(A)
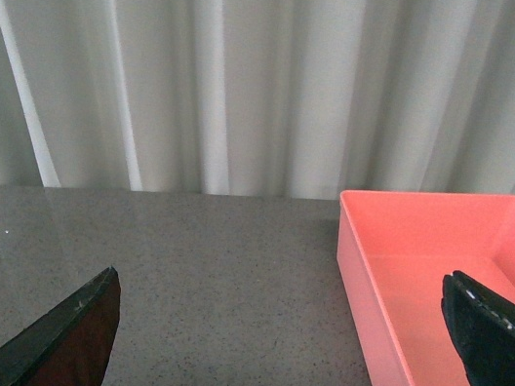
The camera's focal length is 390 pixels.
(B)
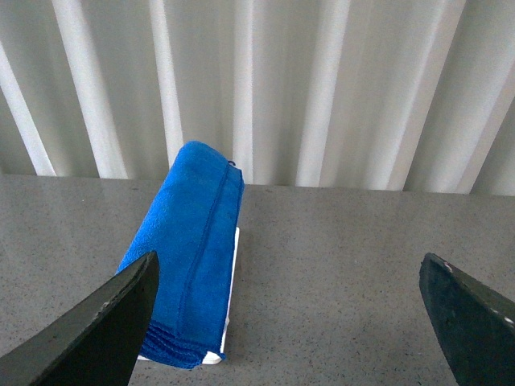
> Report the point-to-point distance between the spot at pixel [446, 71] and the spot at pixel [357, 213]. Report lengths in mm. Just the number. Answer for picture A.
251
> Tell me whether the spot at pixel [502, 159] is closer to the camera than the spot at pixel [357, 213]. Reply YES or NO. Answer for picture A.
NO
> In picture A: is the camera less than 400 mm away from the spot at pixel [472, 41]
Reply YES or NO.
NO
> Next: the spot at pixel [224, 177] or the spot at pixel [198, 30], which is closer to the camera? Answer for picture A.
spot at pixel [198, 30]
